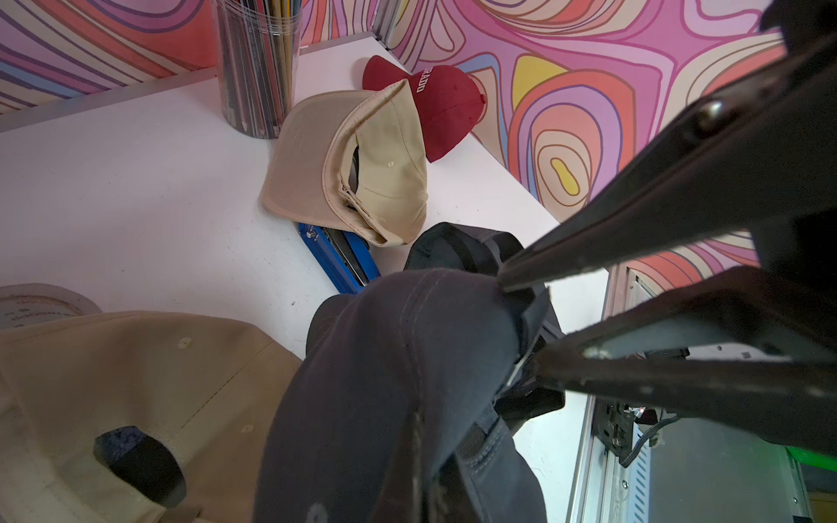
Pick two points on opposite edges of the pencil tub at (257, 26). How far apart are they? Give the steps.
True size ≈ 8.4 cm
Edge pixels: (217, 69), (295, 69)
Size in pixels = 295 - 217 = 78 px
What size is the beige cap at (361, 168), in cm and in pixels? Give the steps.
True size ≈ 22.3 cm
Edge pixels: (264, 185), (425, 158)
Size in pixels = sqrt((425 - 264)^2 + (185 - 158)^2) = 163 px
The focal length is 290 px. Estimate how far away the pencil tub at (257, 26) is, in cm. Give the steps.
Depth = focal length * true size / size in pixels = 290 * 8.4 / 78 = 31.2 cm
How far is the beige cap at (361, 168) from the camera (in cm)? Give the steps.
Depth = focal length * true size / size in pixels = 290 * 22.3 / 163 = 39.7 cm
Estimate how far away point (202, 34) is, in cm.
39.2
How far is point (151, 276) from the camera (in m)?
0.279
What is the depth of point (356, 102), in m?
0.373
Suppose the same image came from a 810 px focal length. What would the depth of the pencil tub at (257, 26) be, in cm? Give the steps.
Depth = focal length * true size / size in pixels = 810 * 8.4 / 78 = 87.2 cm
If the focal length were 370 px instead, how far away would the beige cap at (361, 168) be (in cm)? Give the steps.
Depth = focal length * true size / size in pixels = 370 * 22.3 / 163 = 50.6 cm
